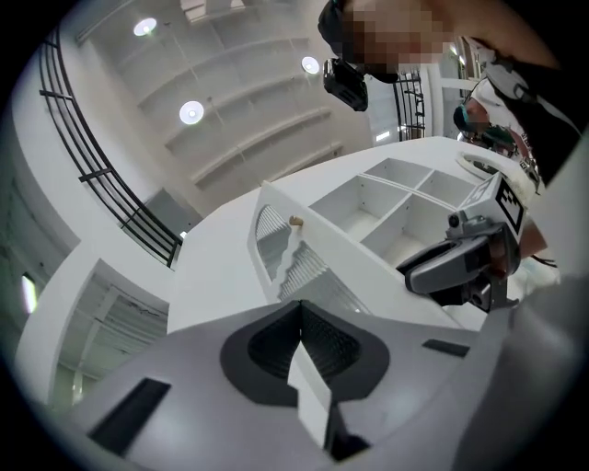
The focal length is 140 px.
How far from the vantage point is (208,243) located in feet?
4.441

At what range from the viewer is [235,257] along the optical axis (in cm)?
100.4

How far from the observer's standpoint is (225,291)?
80.5 cm

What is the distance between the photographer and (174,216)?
2595 mm

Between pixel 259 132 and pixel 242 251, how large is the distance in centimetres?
400.4

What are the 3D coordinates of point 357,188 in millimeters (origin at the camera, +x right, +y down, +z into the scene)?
(336, -265, 747)

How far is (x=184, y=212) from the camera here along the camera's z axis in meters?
2.694

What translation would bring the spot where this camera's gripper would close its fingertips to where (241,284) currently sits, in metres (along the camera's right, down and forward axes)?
(-0.367, 0.264, 0.684)

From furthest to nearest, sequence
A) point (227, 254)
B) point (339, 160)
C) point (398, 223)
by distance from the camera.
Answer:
point (339, 160)
point (227, 254)
point (398, 223)

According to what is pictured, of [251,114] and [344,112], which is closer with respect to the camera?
[251,114]

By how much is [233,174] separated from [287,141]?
1.994 meters

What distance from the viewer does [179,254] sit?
1538 mm

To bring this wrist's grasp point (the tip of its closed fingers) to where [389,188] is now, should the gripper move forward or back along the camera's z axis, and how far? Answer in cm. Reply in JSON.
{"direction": "forward", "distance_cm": 45.5}

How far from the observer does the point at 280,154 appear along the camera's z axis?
159.01 inches

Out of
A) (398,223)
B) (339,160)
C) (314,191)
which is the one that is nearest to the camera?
(398,223)

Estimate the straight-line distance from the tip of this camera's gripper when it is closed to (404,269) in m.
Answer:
0.126

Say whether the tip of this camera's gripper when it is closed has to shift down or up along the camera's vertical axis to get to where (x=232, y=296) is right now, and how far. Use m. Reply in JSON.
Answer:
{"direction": "down", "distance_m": 0.331}

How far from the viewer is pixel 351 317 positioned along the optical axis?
0.076 metres

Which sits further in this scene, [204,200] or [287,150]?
[287,150]

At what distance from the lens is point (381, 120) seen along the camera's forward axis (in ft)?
12.532

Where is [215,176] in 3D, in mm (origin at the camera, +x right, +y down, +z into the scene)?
(-2442, -1686, 3516)

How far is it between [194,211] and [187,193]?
0.501m

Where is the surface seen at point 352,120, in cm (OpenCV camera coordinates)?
(185.8, -393.4, 385.1)

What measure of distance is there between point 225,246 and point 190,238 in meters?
1.085

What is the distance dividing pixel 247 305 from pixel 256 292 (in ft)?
0.299

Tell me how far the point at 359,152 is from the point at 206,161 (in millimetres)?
3854
